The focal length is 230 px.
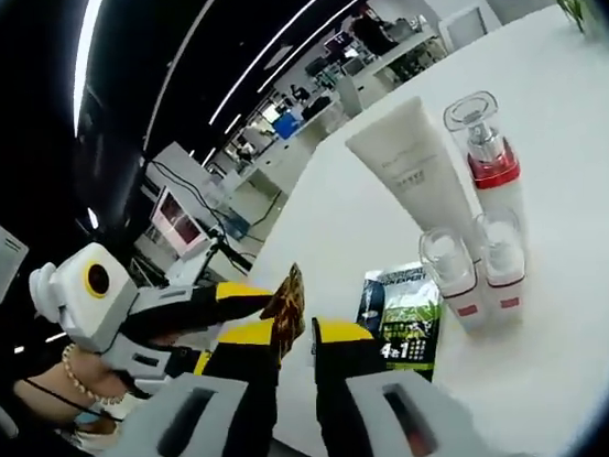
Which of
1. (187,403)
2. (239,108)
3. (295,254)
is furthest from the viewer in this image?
(239,108)

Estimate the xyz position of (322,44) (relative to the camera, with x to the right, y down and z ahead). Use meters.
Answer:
(0.462, -4.290, 4.202)

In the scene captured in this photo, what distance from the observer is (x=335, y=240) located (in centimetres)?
45.9

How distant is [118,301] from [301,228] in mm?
515

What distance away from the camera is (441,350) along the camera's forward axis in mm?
174

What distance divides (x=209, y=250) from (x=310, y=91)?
5.496m

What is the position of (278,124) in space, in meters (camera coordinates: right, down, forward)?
(-0.335, -1.334, 2.787)

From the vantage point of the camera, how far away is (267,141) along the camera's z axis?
14.955 ft

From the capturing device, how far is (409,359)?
19.1 cm

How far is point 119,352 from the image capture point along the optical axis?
0.111 m

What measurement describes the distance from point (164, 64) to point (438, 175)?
3.483 metres

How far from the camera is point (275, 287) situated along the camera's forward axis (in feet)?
1.659

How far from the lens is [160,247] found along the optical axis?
4.633 metres

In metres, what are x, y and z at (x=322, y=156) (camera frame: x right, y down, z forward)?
(0.078, -0.309, 0.975)

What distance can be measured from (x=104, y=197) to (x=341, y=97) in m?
2.119

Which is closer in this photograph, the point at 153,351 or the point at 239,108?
the point at 153,351

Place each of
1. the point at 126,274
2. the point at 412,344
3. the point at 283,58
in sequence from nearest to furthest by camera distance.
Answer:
the point at 126,274
the point at 412,344
the point at 283,58

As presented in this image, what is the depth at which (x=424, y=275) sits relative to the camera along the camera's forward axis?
247mm

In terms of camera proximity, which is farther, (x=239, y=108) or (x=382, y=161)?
(x=239, y=108)

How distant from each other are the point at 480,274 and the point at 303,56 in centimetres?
597.0

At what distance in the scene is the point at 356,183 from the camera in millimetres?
559

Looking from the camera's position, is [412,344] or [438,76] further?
[438,76]

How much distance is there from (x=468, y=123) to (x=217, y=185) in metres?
4.101
